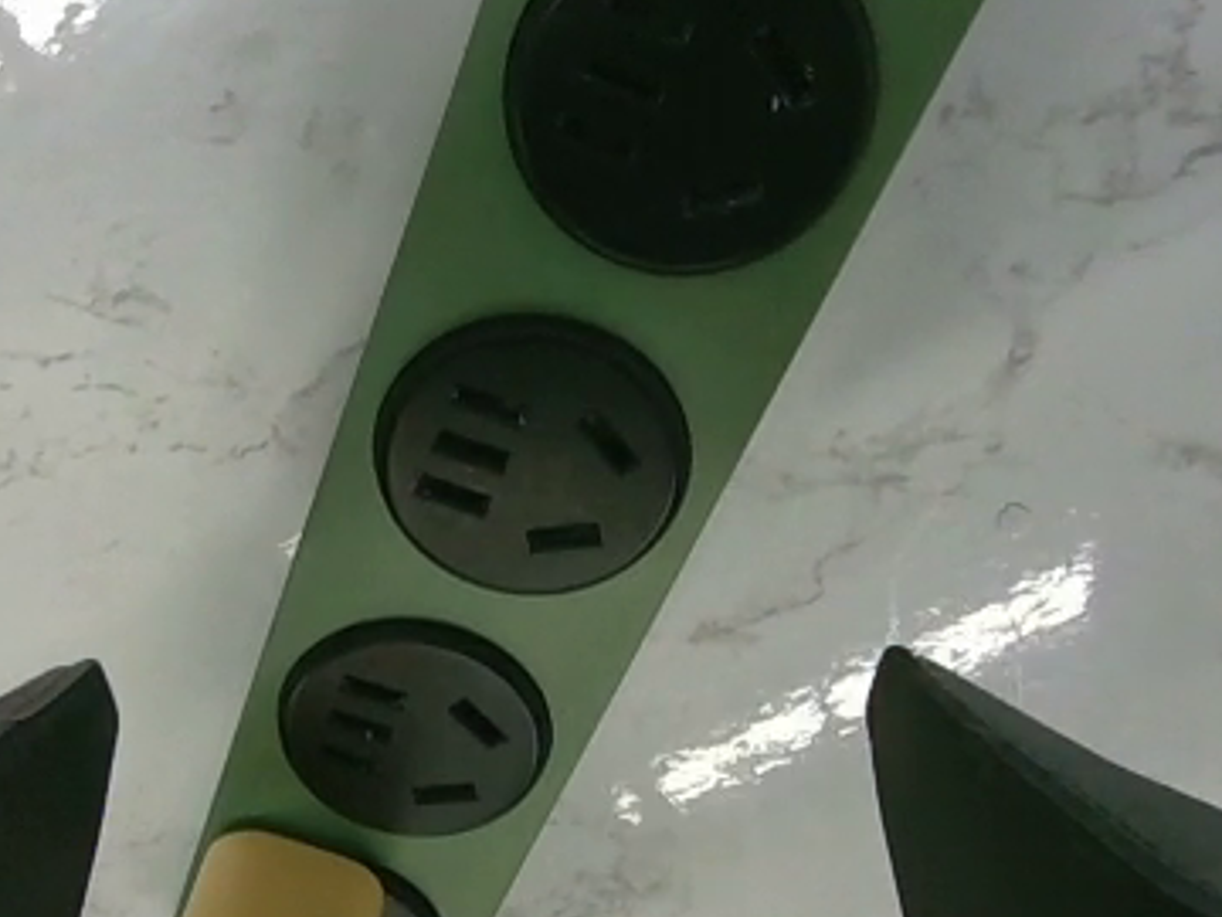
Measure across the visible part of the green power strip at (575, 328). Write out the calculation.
True size ≈ 4.5 cm
Endpoints: (406, 239), (754, 423)
Size in pixels = √((754 − 406)² + (423 − 239)²) = 394 px
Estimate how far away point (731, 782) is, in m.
0.219
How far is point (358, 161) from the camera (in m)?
0.169
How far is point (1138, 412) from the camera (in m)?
0.179
